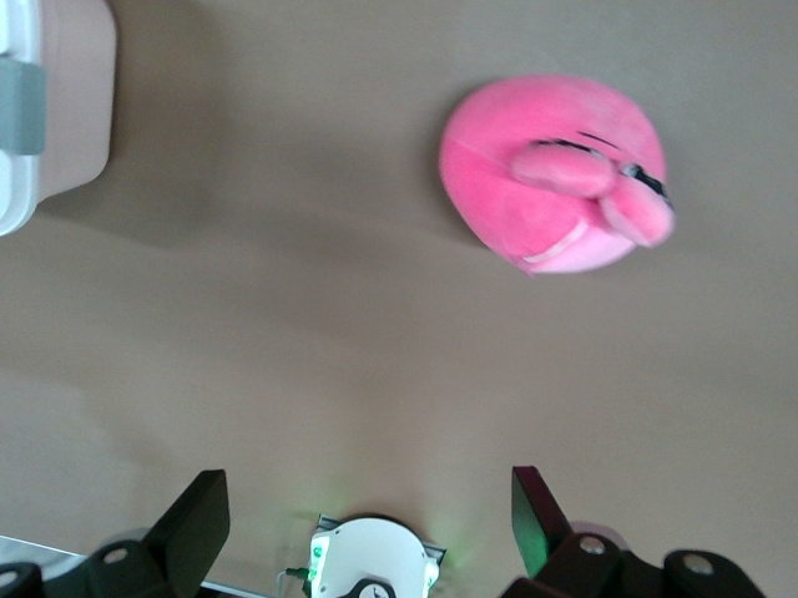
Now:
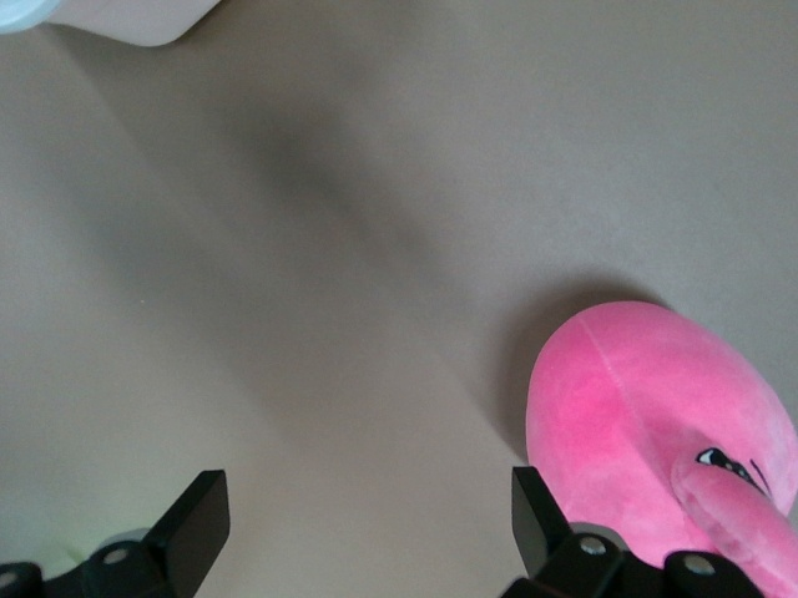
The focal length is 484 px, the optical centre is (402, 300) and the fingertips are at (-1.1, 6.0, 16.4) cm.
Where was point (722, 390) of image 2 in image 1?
[533, 106]
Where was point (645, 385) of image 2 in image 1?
[487, 138]
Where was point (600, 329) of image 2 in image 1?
[452, 127]
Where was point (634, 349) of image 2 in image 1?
[472, 123]
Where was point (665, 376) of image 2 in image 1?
[493, 123]
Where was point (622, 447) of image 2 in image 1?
[498, 183]
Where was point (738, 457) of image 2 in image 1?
[563, 136]
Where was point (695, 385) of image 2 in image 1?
[513, 115]
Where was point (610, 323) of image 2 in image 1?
[456, 119]
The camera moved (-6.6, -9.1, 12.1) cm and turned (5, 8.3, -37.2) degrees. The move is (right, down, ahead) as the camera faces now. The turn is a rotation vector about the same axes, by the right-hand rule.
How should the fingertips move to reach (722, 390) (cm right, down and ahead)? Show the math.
Same point in image 1: (533, 106)
Lens distortion: small
With the camera's turn undone = (533, 106) rotated by (-5, -8.3, 37.2) degrees = (534, 246)
Parallax in x = 534 − 722 = -188 px
Pixels from centre = 534 − 402 = 132 px
Depth = (focal length × move right − pixels from centre × move ahead) / parallax = (484 × (-6.6) − 132 × 12.1) / (-188) = (-3194.4 − 1597.2) / (-188) = -4791.6 / (-188) = 25.5 cm
Right of the camera ≈ 17.1 cm
Down from the camera ≈ 4.8 cm
From the fingertips = (right, down, depth) − fingertips = (17.1, 4.8, 25.5) − (-1.1, 6.0, 16.4) = (18.2, -1.2, 9.1) cm
Between the fingers? no
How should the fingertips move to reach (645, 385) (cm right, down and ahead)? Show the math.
Same point in image 1: (487, 138)
Lens distortion: small
With the camera's turn undone = (487, 138) rotated by (-5, -8.3, 37.2) degrees = (483, 243)
Parallax in x = 483 − 645 = -162 px
Pixels from centre = 483 − 402 = 81 px
Depth = (focal length × move right − pixels from centre × move ahead) / parallax = (484 × (-6.6) − 81 × 12.1) / (-162) = (-3194.4 − 980.1) / (-162) = -4174.5 / (-162) = 25.8 cm
Right of the camera = (x − centre x) × depth / focal length = (645 − 402) × 25.8 / 484 = 13.0 cm
Down from the camera = (y − centre y) × depth / focal length = (385 − 300) × 25.8 / 484 = 4.5 cm
From the fingertips = (right, down, depth) − fingertips = (13.0, 4.5, 25.8) − (-1.1, 6.0, 16.4) = (14.1, -1.5, 9.4) cm
Between the fingers? no
